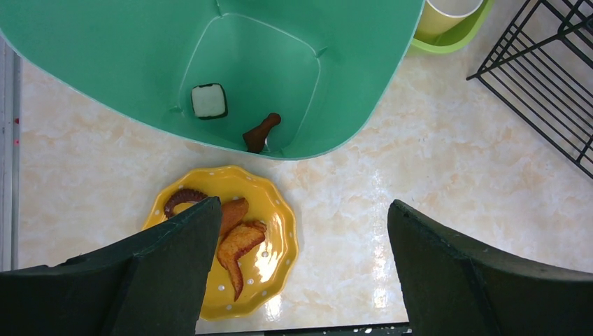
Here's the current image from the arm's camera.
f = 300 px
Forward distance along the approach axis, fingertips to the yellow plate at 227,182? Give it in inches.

6.2

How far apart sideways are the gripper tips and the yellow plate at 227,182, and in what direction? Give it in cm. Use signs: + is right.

-9.6

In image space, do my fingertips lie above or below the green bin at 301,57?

below

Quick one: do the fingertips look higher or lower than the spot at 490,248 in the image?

higher

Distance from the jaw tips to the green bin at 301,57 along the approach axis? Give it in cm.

30.7

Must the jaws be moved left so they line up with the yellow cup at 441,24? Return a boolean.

false

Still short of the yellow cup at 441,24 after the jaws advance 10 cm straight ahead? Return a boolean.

true

